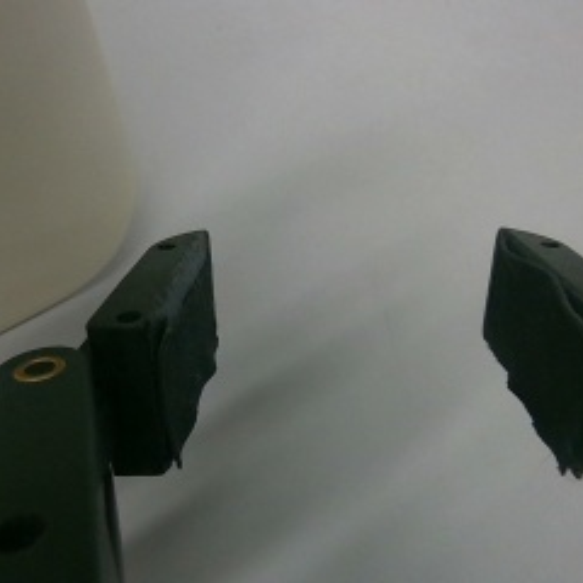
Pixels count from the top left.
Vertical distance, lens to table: 151 millimetres.
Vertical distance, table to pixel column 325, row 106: 0 millimetres.
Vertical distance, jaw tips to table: 46 millimetres.
